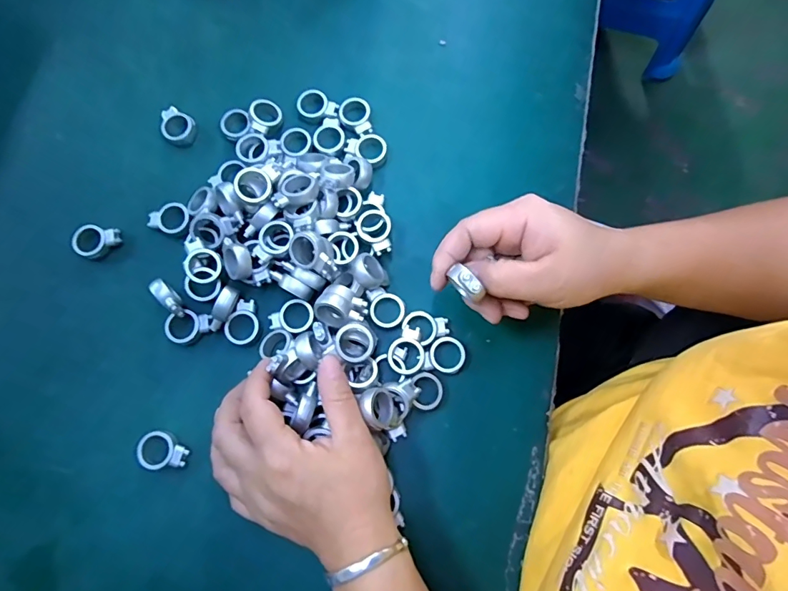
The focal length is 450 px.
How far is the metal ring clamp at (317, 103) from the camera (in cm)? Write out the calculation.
Edge pixels: (295, 105), (338, 105)
Real size ≈ 3.6 cm
Size in pixels = 338 − 295 = 43 px
Depth = focal length × real size ÷ size in pixels = 450 × 3.6 ÷ 43 = 37.7 cm
